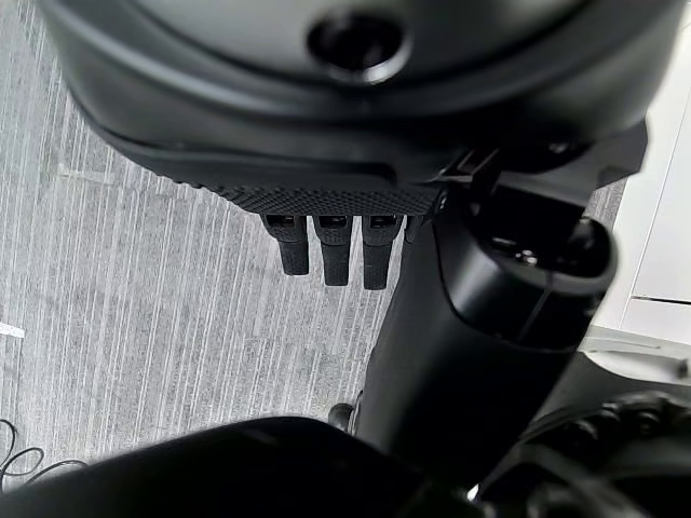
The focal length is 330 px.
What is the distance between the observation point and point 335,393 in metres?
0.627

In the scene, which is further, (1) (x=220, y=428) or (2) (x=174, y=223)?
(2) (x=174, y=223)

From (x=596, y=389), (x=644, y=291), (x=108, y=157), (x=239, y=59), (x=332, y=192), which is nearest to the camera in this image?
(x=239, y=59)

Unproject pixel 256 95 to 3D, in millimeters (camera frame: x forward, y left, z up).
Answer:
(50, 16, 27)

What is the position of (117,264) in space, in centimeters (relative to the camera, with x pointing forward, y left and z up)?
(64.0, 47.7, 1.6)

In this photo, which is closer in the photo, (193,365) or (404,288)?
(404,288)

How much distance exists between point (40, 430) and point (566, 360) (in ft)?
3.491

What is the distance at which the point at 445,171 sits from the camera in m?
0.062

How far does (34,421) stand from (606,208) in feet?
4.069

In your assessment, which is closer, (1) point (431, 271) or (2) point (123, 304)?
(1) point (431, 271)

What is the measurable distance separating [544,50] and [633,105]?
0.023 metres

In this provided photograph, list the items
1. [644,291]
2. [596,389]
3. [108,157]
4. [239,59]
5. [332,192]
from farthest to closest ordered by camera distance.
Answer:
[108,157], [644,291], [596,389], [332,192], [239,59]

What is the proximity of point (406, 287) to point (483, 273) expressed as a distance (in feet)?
0.065

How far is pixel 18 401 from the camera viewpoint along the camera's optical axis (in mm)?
722

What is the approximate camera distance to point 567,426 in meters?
0.092

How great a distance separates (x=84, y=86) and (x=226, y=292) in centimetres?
62.7

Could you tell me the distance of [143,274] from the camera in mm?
640

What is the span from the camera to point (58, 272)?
65.3cm

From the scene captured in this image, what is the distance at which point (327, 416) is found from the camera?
63.0cm

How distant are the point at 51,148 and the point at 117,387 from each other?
1.621 ft

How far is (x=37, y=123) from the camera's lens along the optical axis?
624mm

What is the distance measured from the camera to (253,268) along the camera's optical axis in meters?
0.625

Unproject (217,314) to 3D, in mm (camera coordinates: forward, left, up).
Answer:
(642, 282, -82)
